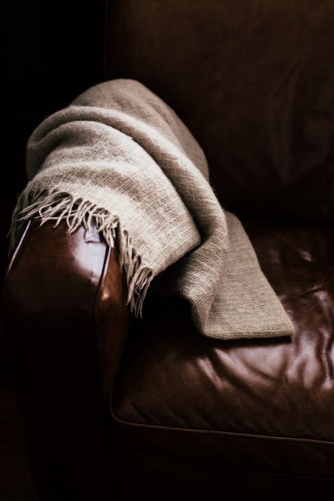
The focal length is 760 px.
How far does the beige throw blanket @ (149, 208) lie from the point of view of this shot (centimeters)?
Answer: 150.5 cm
